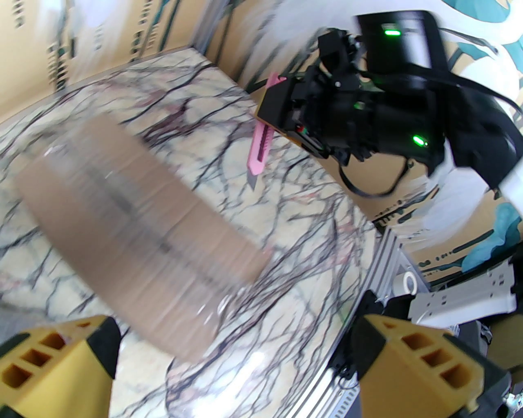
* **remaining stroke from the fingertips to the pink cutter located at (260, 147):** 9 in
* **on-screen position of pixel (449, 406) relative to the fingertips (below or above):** below
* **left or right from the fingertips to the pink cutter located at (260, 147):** right
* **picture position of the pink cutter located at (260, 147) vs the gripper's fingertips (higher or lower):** higher
